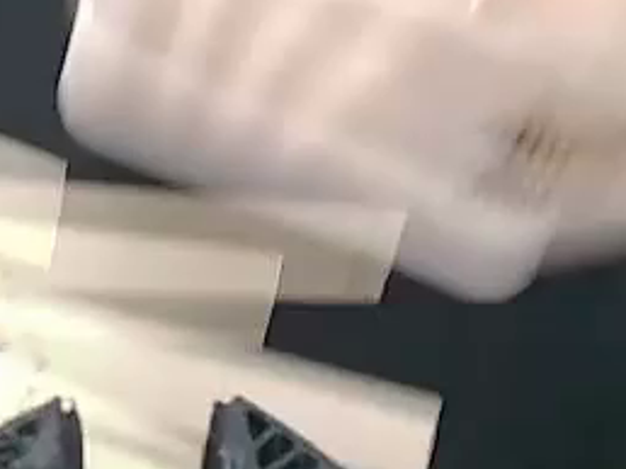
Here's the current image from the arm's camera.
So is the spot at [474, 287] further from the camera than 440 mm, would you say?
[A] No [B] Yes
A

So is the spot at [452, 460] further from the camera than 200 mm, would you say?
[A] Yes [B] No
A

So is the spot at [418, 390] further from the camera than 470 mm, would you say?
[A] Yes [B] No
B

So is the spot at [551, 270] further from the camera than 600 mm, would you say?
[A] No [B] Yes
A

